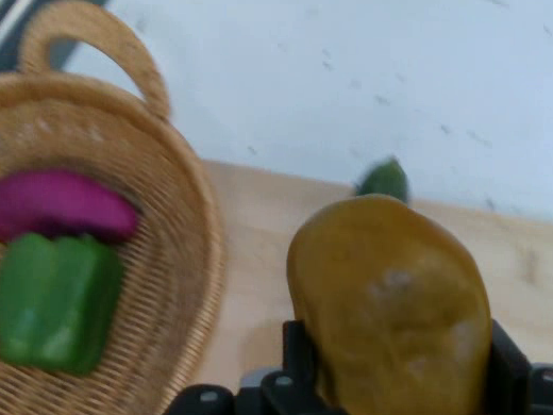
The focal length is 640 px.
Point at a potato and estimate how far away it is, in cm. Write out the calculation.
Pixel: (389, 320)
Edge pixels: (305, 325), (491, 322)
Span in pixels = √((491 − 305)² + (325 − 322)²) = 186 px
Physical span ≈ 4.7 cm
Distance = focal length × physical span ÷ span in pixels = 640 × 4.7 ÷ 186 = 16.2 cm
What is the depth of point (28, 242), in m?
0.41
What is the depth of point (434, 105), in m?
0.48
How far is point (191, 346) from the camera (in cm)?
40.0
